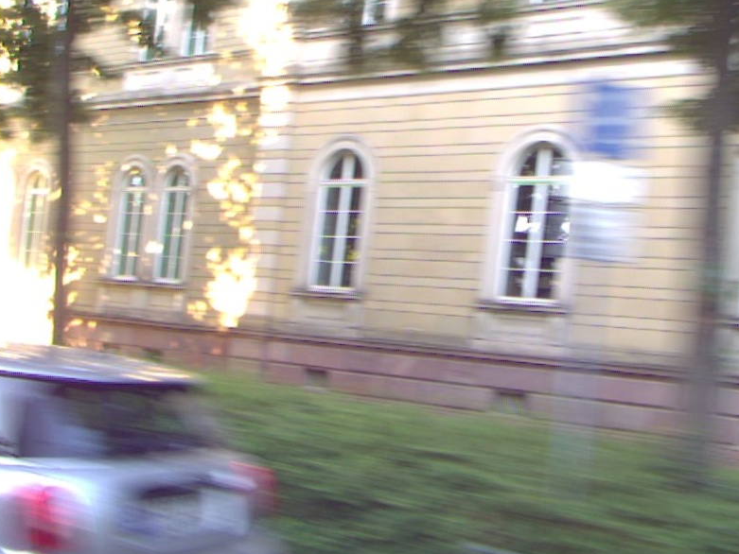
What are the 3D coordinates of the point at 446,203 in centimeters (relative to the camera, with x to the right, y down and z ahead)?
(172, -156, 2120)

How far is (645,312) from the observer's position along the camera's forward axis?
18291mm

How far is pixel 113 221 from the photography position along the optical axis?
28.1 metres

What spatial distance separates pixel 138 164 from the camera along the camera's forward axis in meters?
27.8

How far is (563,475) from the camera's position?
5.61 m

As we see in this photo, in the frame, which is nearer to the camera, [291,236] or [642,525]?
[642,525]

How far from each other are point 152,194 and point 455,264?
1056 centimetres

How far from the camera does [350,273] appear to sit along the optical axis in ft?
83.2

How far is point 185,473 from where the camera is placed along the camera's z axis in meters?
4.06

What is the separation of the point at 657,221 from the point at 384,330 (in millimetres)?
6519

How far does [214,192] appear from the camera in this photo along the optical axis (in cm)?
2602

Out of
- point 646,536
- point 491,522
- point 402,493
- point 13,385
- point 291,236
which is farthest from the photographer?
point 291,236

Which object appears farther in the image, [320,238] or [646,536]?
[320,238]

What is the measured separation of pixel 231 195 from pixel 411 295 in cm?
680

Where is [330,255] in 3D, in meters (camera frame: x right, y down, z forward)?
(-1.00, -0.51, 24.36)

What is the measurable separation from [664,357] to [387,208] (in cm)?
736

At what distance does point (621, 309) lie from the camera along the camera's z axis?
18.6m

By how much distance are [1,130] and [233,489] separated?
13078 mm

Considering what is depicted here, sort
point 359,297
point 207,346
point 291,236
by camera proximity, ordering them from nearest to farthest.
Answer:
point 359,297 → point 291,236 → point 207,346

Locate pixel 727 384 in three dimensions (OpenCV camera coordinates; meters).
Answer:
(2.36, 0.68, 6.08)

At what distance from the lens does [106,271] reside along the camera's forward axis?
1100 inches

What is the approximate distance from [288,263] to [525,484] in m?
18.1
